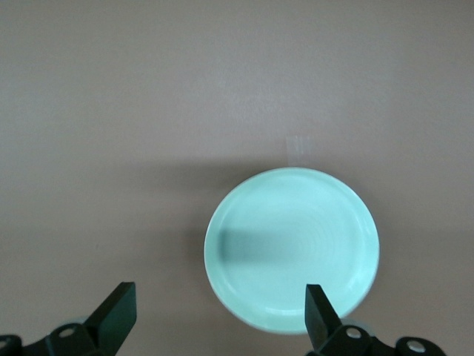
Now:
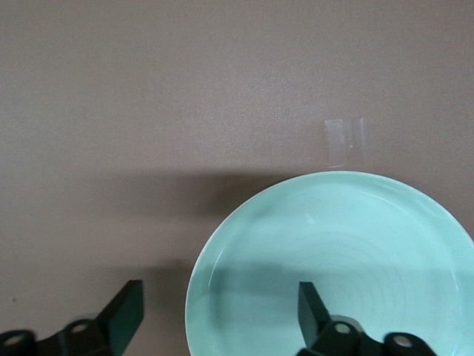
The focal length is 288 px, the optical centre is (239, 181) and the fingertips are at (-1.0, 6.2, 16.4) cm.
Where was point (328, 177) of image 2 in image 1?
[287, 172]
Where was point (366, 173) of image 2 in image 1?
[310, 169]
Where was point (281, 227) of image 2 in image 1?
[259, 201]
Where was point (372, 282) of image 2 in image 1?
[315, 232]
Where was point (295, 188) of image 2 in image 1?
[267, 178]
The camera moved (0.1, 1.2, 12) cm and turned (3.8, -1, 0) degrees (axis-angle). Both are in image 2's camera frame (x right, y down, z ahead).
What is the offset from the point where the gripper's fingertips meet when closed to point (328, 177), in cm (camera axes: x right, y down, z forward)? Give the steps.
In image 1: (287, 172)
Lens distortion: small
Without the rotation = (287, 172) rotated by (-3.8, 1, 0) degrees = (292, 191)
Parallax in x = 292 − 328 = -36 px
Pixels from centre = 292 − 239 = 53 px
Depth = (focal length × move right − pixels from centre × move ahead) ÷ parallax = (288 × 0.1 − 53 × 12) ÷ (-36) = (28.8 − 636) ÷ (-36) = -607.2 ÷ (-36) = 16.9 cm
Right of the camera = (x − centre x) × depth ÷ focal length = (328 − 239) × 16.9 ÷ 288 = 5.2 cm
Down from the camera = (y − centre y) × depth ÷ focal length = (177 − 181) × 16.9 ÷ 288 = -0.2 cm
Offset = (right, down, depth) − fingertips = (5.2, -0.2, 16.9) − (-1.0, 6.2, 16.4) = (6.2, -6.4, 0.5) cm
Would closing now pinch that exact spot? no
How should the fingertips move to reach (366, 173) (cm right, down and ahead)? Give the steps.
In image 1: (310, 169)
Lens distortion: small
Without the rotation = (310, 169) rotated by (-3.8, 1, 0) degrees = (315, 188)
Parallax in x = 315 − 366 = -51 px
Pixels from centre = 315 − 239 = 76 px
Depth = (focal length × move right − pixels from centre × move ahead) ÷ parallax = (288 × 0.1 − 76 × 12) ÷ (-51) = (28.8 − 912) ÷ (-51) = -883.2 ÷ (-51) = 17.3 cm
Right of the camera = (x − centre x) × depth ÷ focal length = (366 − 239) × 17.3 ÷ 288 = 7.6 cm
Down from the camera = (y − centre y) × depth ÷ focal length = (173 − 181) × 17.3 ÷ 288 = -0.5 cm
Offset = (right, down, depth) − fingertips = (7.6, -0.5, 17.3) − (-1.0, 6.2, 16.4) = (8.6, -6.7, 0.9) cm
Would closing now pinch that exact spot? no
